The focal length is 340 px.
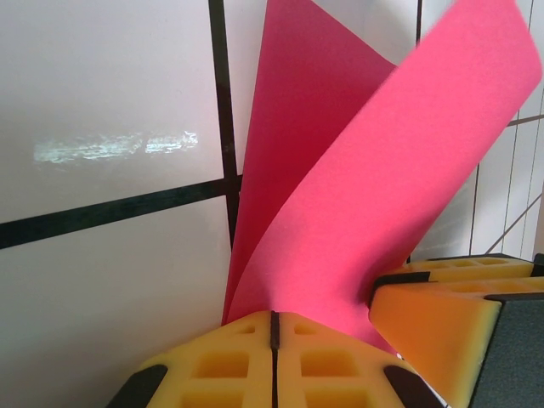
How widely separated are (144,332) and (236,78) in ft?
0.19

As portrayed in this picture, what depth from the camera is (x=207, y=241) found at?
3.07 inches

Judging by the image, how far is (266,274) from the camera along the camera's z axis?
0.298 ft

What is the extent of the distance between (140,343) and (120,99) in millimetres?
49

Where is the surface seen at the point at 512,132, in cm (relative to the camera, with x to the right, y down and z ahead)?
(19.9, -6.0, 27.2)

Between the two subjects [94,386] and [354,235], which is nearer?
[94,386]

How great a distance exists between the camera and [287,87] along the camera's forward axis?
87 millimetres

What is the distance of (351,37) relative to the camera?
102 millimetres

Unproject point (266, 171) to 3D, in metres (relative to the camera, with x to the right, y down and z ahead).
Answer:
(-0.001, -0.009, 0.086)

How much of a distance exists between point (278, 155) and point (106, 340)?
5.7 cm

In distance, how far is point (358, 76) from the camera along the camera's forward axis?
4.18 inches

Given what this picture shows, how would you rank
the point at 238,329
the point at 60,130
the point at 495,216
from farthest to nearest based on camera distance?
1. the point at 495,216
2. the point at 238,329
3. the point at 60,130

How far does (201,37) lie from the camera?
0.228ft

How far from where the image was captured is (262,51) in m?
0.08

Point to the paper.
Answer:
(357,204)

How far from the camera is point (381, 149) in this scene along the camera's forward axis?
102mm

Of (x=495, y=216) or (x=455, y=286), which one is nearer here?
(x=455, y=286)
